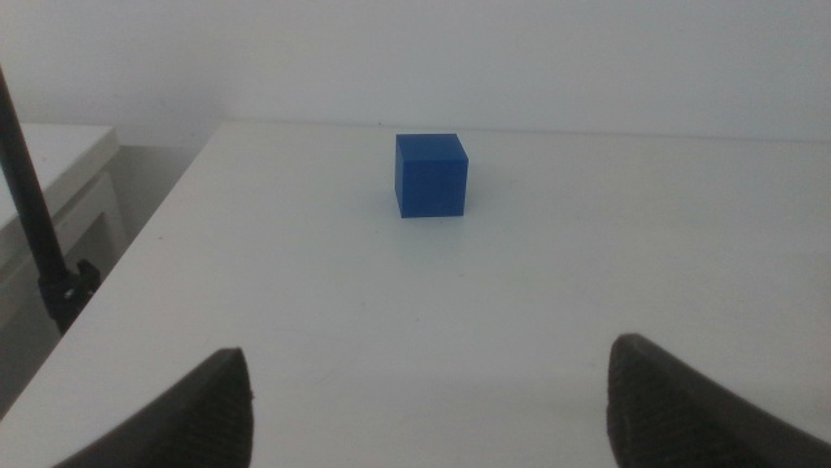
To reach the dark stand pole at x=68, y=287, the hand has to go left.
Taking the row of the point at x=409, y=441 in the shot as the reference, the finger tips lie above it.
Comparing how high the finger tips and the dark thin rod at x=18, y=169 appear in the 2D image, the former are lower.
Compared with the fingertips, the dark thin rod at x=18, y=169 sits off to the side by 28.4 centimeters to the left.
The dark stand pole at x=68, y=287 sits 47.0 centimeters from the camera.
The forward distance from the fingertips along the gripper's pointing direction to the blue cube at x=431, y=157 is 33.6 centimeters.
